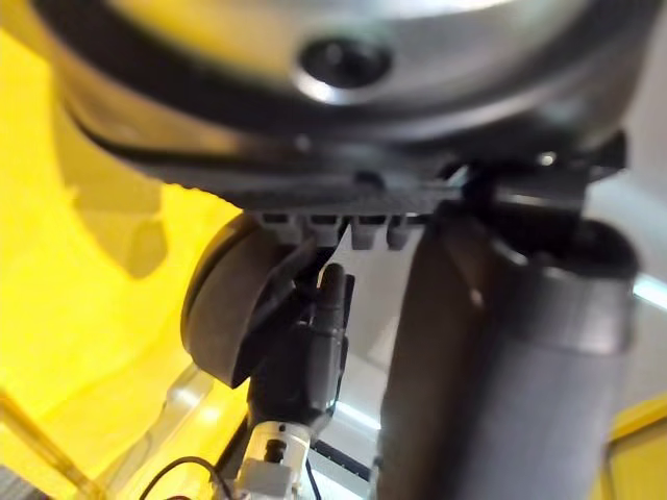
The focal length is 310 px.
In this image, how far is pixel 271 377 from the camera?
24.4 centimetres

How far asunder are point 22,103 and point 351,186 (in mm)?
85

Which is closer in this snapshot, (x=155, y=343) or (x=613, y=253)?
(x=613, y=253)

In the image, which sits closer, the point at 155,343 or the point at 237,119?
the point at 237,119

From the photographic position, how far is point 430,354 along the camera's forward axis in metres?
0.06

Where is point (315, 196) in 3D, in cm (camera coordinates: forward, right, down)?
(6.8, -0.7, -1.5)

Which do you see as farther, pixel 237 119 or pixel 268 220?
pixel 268 220

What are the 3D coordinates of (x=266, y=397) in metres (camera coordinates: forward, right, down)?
(0.246, -0.064, 0.104)

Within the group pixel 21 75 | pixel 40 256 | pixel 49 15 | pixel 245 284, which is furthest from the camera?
pixel 245 284

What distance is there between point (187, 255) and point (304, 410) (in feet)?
0.49

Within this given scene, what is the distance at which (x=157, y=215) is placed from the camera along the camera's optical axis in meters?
0.13

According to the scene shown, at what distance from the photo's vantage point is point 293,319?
9.59 inches

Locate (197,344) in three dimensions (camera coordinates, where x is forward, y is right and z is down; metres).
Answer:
(0.183, -0.088, 0.046)

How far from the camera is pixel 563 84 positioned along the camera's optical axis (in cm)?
4.1

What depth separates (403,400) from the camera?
6.2 centimetres

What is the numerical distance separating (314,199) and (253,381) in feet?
0.72

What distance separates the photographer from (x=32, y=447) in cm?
12.3

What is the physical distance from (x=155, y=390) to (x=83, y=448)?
0.157ft

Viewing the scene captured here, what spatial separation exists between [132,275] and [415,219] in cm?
12.2

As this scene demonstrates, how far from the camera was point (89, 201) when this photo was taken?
0.10 m

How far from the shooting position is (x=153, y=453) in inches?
9.86

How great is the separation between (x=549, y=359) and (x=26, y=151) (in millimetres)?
124

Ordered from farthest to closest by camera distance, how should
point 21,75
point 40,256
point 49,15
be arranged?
point 40,256 > point 21,75 > point 49,15
